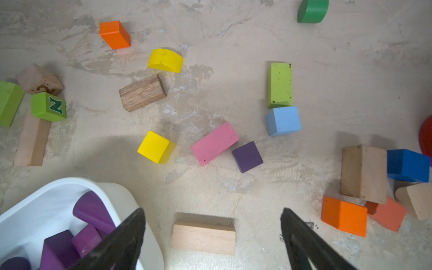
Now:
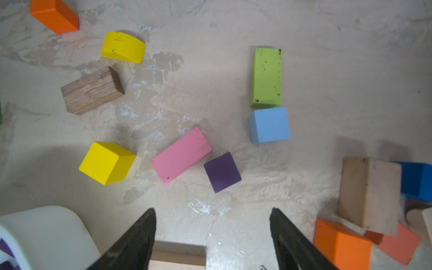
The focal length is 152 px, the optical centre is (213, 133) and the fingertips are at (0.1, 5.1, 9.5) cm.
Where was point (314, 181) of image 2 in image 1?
[320, 166]
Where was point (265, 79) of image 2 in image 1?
[279, 86]
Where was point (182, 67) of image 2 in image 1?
[212, 76]
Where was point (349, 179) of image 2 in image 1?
[348, 163]
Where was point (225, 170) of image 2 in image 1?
[251, 154]
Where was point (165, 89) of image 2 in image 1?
[199, 93]
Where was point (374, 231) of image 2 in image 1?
[368, 200]
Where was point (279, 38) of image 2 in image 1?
[288, 55]
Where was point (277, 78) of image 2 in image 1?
[288, 85]
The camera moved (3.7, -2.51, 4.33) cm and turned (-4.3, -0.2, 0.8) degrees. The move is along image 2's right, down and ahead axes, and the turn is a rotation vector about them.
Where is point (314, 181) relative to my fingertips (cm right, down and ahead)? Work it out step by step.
Match in image 1: (320, 166)
Lens distortion: small
Without the rotation = (320, 166) rotated by (4.3, 0.2, -0.8) degrees = (320, 153)
Shift in y = 153 - 181 = -28 px
Pixels from centre = 153 - 133 = 20 px
Depth = (focal length × move down - pixels from centre × move ahead) / shift = (152 × (-2.51) - 20 × 4.33) / (-28) = (-381.52 - 86.6) / (-28) = -468.12 / (-28) = 16.7 cm
Right of the camera ≈ 11.1 cm
Down from the camera ≈ 5.0 cm
From the fingertips = (right, down, depth) - fingertips = (11.1, 5.0, 16.7) - (0.1, 5.1, 9.5) = (11.0, -0.1, 7.2) cm
Is that point where the fingertips would close? no
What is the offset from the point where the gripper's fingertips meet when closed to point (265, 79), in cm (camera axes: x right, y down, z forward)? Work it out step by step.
Match in image 1: (279, 86)
Lens distortion: small
Without the rotation = (279, 86) rotated by (4.3, 0.2, -0.8) degrees = (281, 72)
Shift in x = 281 - 265 = 16 px
Pixels from centre = 281 - 213 = 68 px
Depth = (focal length × move right - pixels from centre × move ahead) / shift = (152 × 3.7 - 68 × 4.33) / 16 = (562.4 - 294.44) / 16 = 267.96 / 16 = 16.7 cm
Right of the camera ≈ 5.7 cm
Down from the camera ≈ -5.6 cm
From the fingertips = (right, down, depth) - fingertips = (5.7, -5.6, 16.7) - (0.1, 5.1, 9.5) = (5.6, -10.7, 7.2) cm
Is that point where the fingertips would close? no
